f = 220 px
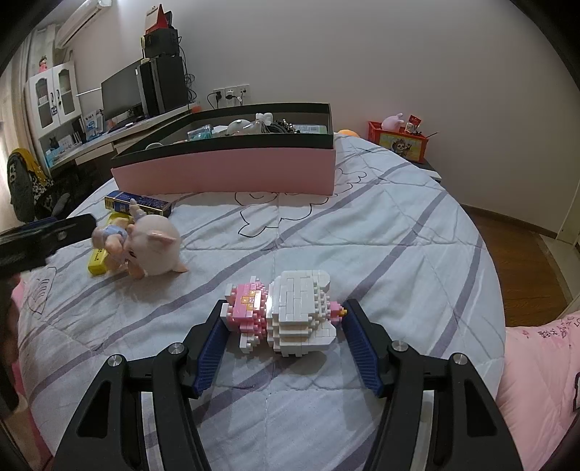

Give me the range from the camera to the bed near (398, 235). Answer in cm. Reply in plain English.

Approximately 15.2 centimeters.

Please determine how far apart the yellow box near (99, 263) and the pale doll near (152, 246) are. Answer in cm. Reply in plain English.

It comes to 7.2 centimeters.

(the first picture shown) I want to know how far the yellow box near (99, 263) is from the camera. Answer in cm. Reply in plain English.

The depth is 13.6 centimeters.

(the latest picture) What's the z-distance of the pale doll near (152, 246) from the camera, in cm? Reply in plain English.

Around 12.2 centimeters.

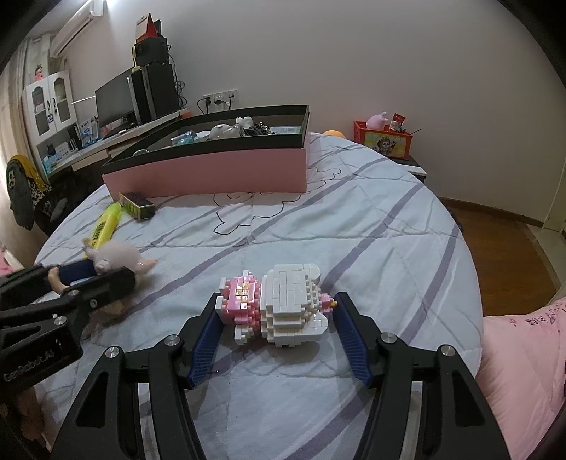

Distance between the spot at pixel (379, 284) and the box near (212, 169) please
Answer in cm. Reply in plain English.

Around 18.0 centimeters.

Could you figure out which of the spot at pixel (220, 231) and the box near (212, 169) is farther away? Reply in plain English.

The box near (212, 169) is deeper.

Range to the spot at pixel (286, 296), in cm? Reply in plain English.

Approximately 9.3 centimeters.

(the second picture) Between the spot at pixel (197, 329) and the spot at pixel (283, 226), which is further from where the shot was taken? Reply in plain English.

The spot at pixel (283, 226) is more distant.

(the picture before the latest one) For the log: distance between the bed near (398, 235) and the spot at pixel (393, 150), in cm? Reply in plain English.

I'd say 112.9 centimeters.

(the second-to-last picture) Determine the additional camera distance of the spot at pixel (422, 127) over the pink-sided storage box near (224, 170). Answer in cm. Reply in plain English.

Just about 84.7 centimeters.

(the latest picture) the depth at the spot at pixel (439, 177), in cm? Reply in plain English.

The spot at pixel (439, 177) sits about 124.2 centimeters away.

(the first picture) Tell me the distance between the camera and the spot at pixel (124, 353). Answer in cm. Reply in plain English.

Somewhere near 9.3 centimeters.

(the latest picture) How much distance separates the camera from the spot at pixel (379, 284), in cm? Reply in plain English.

The camera is 11.7 centimeters from the spot at pixel (379, 284).

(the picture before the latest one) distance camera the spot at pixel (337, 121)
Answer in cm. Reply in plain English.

I'd estimate 116.1 centimeters.

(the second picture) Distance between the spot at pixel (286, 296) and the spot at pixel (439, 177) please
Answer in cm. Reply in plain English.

It's about 172.8 centimeters.

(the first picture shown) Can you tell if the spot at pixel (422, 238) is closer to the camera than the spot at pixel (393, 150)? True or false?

True.

